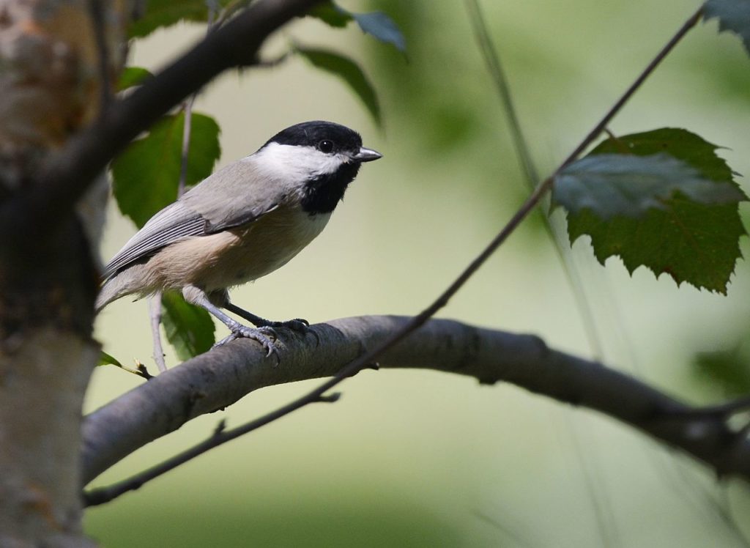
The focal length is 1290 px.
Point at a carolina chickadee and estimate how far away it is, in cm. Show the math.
Location: (242, 224)
Edge pixels: (98, 310), (362, 141)
Size in the image = √((362 − 98)² + (310 − 141)²) = 313 px
Actual size ≈ 8.3 cm
Depth = focal length × actual size / size in the image = 1290 × 8.3 / 313 = 34.2 cm
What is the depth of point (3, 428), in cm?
17.9
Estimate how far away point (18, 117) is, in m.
0.181
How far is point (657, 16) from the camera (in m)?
0.421
